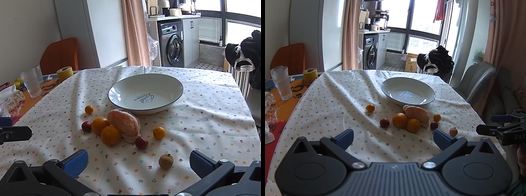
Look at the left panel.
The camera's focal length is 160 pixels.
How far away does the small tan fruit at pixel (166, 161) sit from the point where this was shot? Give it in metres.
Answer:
0.253 meters
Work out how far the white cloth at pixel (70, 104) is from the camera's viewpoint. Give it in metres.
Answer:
0.492 meters
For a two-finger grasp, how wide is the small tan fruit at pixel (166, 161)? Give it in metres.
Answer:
0.025 meters
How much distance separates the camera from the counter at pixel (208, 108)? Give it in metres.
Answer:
0.381 meters
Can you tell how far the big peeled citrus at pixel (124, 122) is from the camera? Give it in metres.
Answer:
0.321 meters
